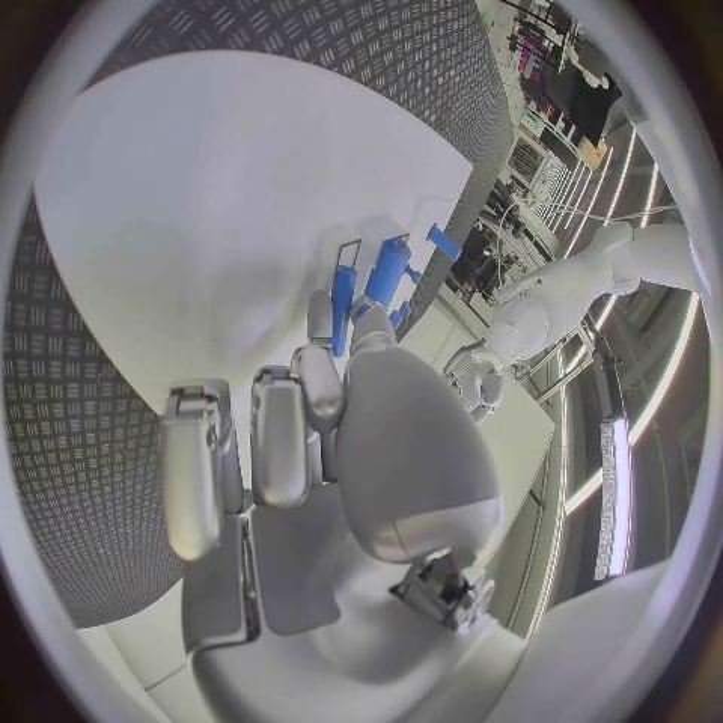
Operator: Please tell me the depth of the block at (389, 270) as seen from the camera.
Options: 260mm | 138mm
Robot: 138mm
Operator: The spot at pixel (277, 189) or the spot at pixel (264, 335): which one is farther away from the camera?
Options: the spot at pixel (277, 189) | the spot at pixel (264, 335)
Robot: the spot at pixel (264, 335)
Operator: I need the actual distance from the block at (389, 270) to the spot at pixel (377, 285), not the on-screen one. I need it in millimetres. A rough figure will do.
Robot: 13mm
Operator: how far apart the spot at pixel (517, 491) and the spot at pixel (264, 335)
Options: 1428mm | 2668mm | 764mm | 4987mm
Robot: 1428mm
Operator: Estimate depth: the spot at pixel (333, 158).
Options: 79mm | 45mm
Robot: 79mm
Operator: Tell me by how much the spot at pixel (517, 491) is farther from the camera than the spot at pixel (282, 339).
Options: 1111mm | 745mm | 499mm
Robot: 745mm
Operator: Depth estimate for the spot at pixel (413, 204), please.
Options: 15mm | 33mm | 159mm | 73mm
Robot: 159mm
